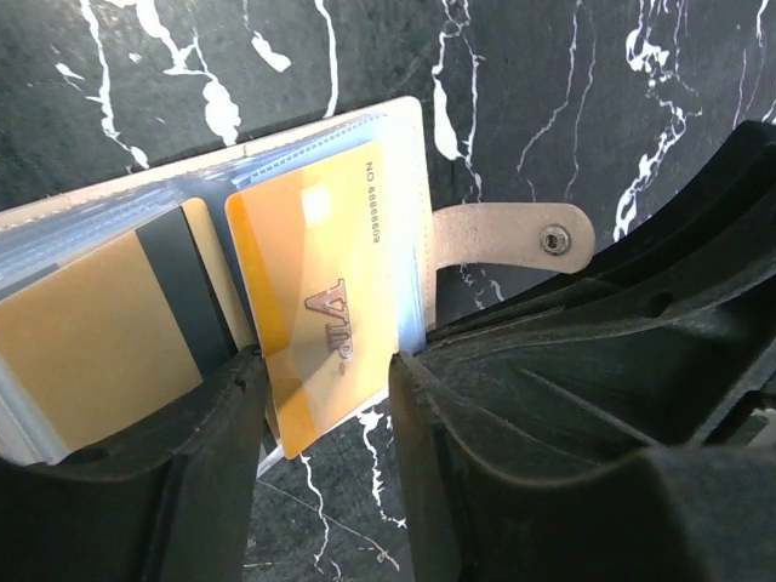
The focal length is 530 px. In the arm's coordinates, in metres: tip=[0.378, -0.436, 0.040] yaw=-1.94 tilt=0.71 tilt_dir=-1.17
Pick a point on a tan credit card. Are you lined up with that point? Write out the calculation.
Tan credit card: at (309, 221)
Where the gripper would land, going straight down: (316, 350)
Error right in the picture: about -0.001 m
Error up in the picture: about 0.038 m
Picture right, in the arm's axes = (cos(yaw), sin(yaw)) = (cos(-1.94), sin(-1.94)) = (-0.361, -0.933)
Picture up, in the arm's axes = (-sin(yaw), cos(yaw)) = (0.933, -0.361)
Move = error right * picture right + error up * picture up = -0.001 * (-0.361, -0.933) + 0.038 * (0.933, -0.361) = (0.036, -0.013) m
Goal = tip + move = (0.378, -0.436) + (0.036, -0.013) = (0.414, -0.449) m
Length of the move = sqrt(0.036^2 + (-0.013)^2) = 0.038 m
Lined up (within 0.02 m)? 0.038 >= 0.02, so no
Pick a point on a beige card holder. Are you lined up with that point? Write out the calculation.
Beige card holder: at (526, 235)
Where the gripper would land, going straight down: (316, 350)
Error right in the picture: about 0.063 m
Error up in the picture: about 0.030 m
Picture right, in the arm's axes = (cos(yaw), sin(yaw)) = (cos(-1.94), sin(-1.94)) = (-0.361, -0.933)
Picture up, in the arm's axes = (-sin(yaw), cos(yaw)) = (0.933, -0.361)
Move = error right * picture right + error up * picture up = 0.063 * (-0.361, -0.933) + 0.030 * (0.933, -0.361) = (0.005, -0.070) m
Goal = tip + move = (0.378, -0.436) + (0.005, -0.070) = (0.383, -0.506) m
Length of the move = sqrt(0.005^2 + (-0.070)^2) = 0.070 m
Lined up (within 0.02 m)? 0.070 >= 0.02, so no
